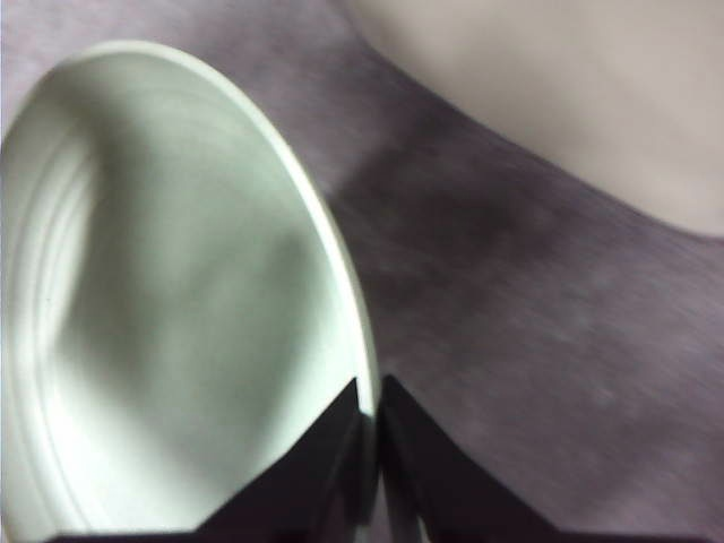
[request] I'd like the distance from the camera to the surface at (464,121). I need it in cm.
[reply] 27.1 cm
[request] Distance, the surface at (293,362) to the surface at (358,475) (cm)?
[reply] 5.7 cm
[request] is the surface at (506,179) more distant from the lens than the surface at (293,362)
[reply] yep
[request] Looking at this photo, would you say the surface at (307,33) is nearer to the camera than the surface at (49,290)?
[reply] nope
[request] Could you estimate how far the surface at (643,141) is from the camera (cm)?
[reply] 18.2 cm
